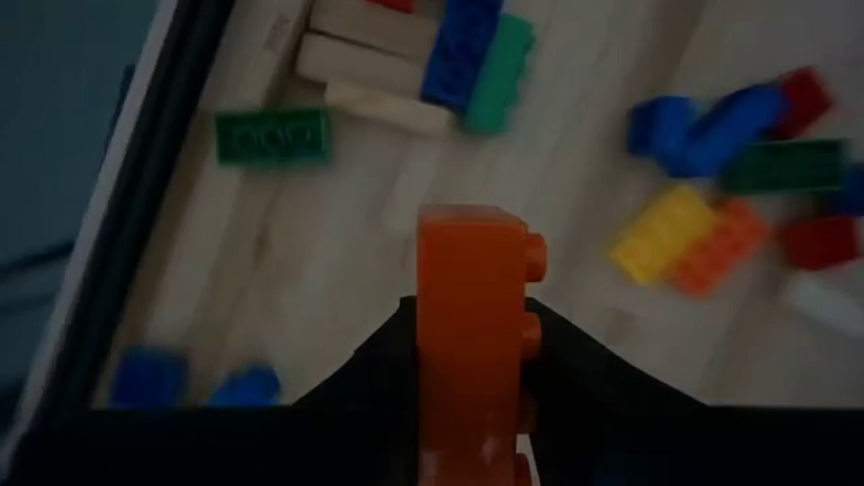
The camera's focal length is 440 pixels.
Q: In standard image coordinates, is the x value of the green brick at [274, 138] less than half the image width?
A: yes
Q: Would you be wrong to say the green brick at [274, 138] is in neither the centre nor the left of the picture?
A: yes
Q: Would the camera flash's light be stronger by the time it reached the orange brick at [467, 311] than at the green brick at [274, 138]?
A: yes
